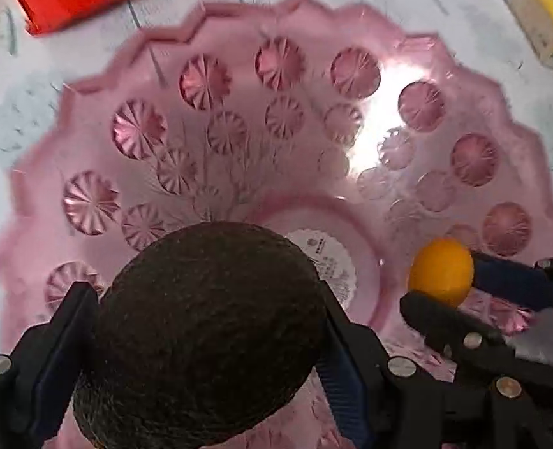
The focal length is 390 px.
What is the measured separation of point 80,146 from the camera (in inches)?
6.08

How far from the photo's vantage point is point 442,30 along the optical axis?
0.293 m

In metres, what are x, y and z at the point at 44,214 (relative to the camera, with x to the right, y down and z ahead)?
(-0.094, -0.003, 0.141)

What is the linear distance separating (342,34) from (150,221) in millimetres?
142

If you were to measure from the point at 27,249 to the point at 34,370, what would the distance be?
0.277 ft

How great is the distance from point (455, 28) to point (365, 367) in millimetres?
329

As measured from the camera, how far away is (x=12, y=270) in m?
0.125

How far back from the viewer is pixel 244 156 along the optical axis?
0.690 feet

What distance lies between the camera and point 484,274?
168 millimetres

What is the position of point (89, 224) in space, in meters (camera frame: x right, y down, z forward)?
(-0.082, 0.001, 0.159)

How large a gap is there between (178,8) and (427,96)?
191 mm

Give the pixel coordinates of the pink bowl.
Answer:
[534, 141]

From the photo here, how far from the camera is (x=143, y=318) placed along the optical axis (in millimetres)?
80

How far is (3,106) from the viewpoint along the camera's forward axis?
0.211 meters

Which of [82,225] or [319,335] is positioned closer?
[319,335]

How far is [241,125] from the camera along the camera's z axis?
0.674 ft

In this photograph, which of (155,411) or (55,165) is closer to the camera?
(155,411)

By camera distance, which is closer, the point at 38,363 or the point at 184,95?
the point at 38,363
